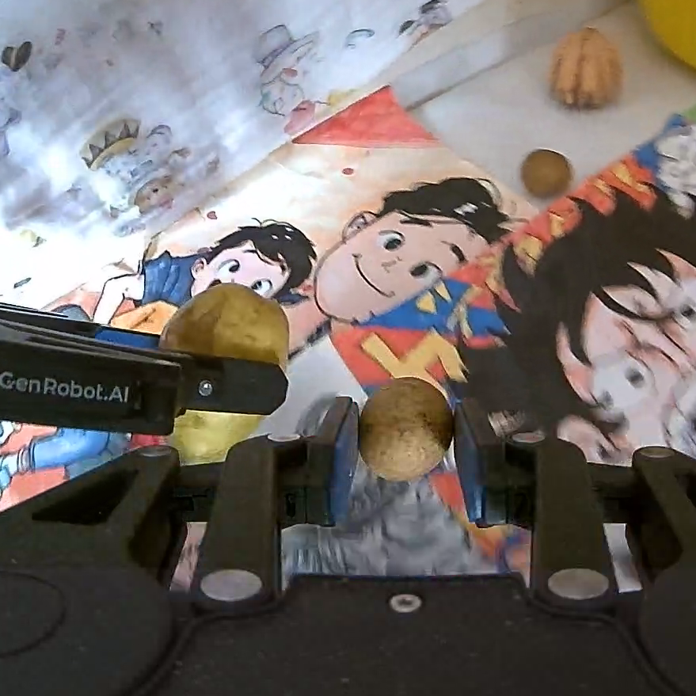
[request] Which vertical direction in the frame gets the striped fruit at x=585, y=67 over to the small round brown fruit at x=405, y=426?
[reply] down
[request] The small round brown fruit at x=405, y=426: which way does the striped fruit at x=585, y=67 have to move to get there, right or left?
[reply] left
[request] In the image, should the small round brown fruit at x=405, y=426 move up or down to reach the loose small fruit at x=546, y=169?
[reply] up
